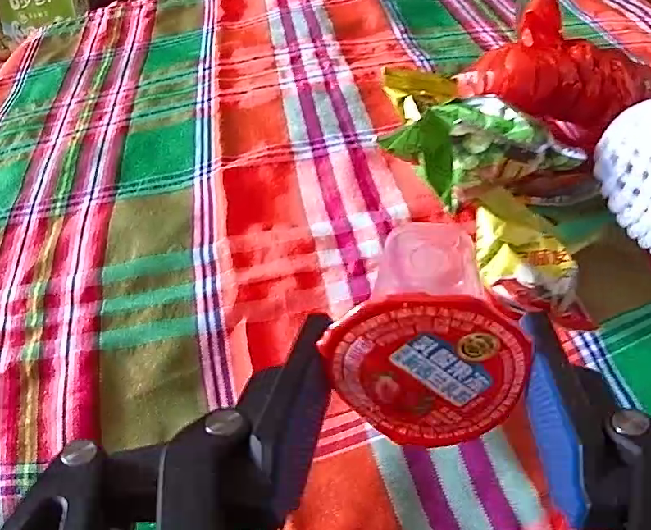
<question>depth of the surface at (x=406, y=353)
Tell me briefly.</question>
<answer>It's 10 cm away.</answer>
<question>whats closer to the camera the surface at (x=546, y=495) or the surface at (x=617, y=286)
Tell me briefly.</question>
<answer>The surface at (x=546, y=495).</answer>
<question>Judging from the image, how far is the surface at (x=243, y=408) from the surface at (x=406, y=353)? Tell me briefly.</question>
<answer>~3 cm</answer>
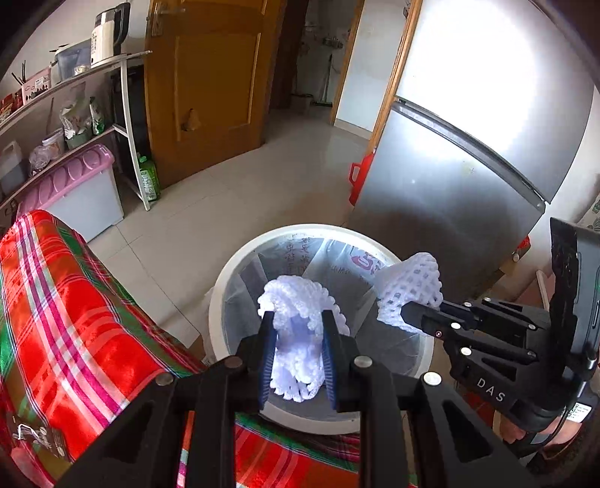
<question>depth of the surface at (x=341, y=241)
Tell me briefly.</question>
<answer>It's 30 cm away.</answer>
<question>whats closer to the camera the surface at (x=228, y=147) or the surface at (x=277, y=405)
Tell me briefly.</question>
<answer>The surface at (x=277, y=405).</answer>
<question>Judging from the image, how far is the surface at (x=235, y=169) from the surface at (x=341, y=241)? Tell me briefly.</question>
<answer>~112 cm</answer>
